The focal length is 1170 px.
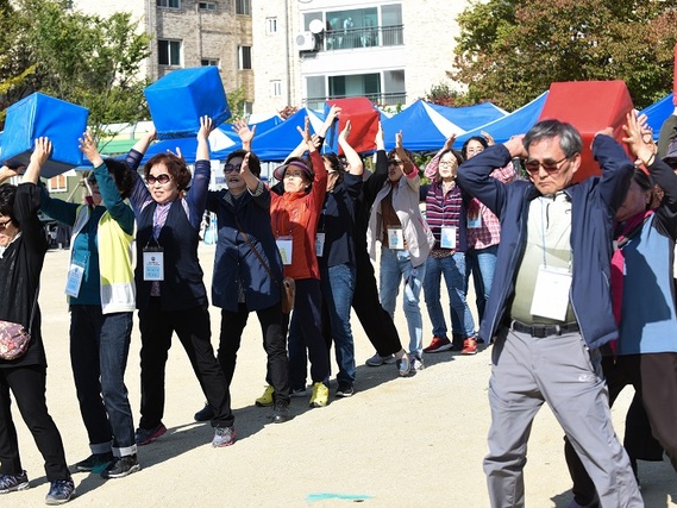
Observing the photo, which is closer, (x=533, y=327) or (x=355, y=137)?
(x=533, y=327)

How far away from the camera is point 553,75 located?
2994 cm

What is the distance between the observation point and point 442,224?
1098 centimetres

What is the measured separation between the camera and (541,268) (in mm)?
4844

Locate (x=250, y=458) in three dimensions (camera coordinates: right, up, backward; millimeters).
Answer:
(-534, -1241, -7093)

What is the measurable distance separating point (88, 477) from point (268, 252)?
77.9 inches

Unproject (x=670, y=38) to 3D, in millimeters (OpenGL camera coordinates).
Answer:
(7945, 5154, -28004)

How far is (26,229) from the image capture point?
617 centimetres

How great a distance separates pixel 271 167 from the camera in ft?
118

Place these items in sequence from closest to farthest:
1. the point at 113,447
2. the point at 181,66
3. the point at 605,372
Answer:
the point at 605,372 < the point at 113,447 < the point at 181,66

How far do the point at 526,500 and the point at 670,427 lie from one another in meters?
1.00

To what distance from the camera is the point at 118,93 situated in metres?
44.1

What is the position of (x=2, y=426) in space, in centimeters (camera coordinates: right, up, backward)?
(-183, -94, -639)

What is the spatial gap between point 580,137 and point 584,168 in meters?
0.34

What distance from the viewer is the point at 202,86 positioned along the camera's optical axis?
296 inches

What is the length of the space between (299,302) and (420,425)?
1411mm

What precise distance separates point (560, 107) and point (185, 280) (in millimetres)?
2820

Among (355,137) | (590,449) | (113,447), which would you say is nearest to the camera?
(590,449)

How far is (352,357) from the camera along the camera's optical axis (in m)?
9.03

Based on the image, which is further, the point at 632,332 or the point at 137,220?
the point at 137,220

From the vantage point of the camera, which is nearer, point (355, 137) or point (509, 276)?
point (509, 276)

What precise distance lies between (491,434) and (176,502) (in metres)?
2.02

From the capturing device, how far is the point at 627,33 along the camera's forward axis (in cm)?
2869
